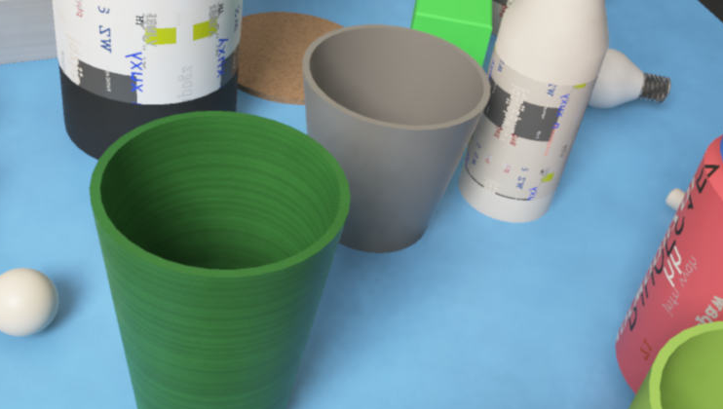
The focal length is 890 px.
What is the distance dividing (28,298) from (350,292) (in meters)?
0.134

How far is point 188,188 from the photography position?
1.012ft

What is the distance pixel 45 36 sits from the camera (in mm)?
490

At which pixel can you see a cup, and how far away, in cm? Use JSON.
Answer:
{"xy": [216, 220], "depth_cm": 32.0}

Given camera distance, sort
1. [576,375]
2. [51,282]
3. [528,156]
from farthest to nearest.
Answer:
1. [528,156]
2. [576,375]
3. [51,282]

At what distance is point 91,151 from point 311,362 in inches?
6.46

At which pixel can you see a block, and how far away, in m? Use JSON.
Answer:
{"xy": [19, 11], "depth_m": 0.474}

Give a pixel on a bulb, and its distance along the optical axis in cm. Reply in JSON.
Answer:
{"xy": [626, 83], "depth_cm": 51.9}

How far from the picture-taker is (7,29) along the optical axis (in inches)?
18.82

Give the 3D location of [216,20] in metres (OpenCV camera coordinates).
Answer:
(-0.066, -0.084, 0.404)

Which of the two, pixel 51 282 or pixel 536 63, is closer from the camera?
pixel 51 282

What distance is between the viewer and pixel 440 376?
14.45 inches

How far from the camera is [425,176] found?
1.252 feet

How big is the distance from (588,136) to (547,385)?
0.194 m

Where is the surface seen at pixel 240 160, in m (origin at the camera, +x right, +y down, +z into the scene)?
(-0.042, -0.015, 0.306)

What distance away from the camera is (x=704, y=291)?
320mm

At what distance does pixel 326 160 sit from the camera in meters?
0.286

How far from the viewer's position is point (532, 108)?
0.404 metres

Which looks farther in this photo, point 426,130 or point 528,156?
point 528,156

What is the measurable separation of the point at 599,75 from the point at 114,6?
0.281m
